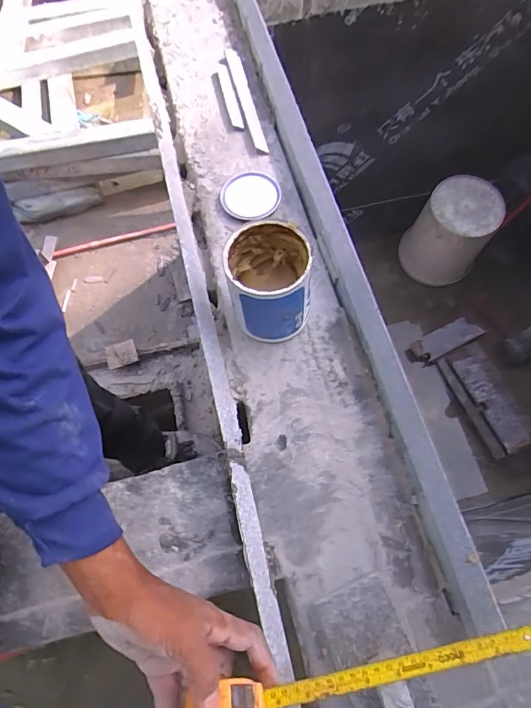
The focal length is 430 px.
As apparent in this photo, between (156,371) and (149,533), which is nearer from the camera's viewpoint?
(149,533)

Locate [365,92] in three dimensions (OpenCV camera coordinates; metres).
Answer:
(0.300, -0.784, 1.281)

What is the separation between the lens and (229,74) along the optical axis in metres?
0.749

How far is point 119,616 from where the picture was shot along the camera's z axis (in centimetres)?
32.9

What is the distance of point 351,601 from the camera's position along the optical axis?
44.0 cm

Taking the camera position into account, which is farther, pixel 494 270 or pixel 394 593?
pixel 494 270

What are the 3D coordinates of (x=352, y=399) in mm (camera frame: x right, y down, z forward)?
(109, 58, 534)

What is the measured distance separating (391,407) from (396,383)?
0.098 feet

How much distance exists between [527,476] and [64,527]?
1688 mm

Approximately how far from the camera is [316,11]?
1.041 metres

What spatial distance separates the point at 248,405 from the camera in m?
0.538

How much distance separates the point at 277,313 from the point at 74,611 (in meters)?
0.390

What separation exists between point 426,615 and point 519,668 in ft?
0.313

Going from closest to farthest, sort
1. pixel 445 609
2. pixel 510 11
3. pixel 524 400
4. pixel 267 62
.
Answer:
pixel 445 609 → pixel 267 62 → pixel 510 11 → pixel 524 400

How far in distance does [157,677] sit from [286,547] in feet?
0.567

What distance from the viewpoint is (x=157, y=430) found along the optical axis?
1087mm

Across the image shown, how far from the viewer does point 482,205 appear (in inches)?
64.51

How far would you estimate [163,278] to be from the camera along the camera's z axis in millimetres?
1915

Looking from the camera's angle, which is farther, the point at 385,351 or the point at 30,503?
the point at 385,351

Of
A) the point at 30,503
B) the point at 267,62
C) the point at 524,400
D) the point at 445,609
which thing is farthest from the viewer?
the point at 524,400

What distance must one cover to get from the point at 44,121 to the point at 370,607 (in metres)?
2.259

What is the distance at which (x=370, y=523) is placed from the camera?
0.483 metres

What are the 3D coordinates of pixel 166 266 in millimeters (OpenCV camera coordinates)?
(-449, -395, 1926)
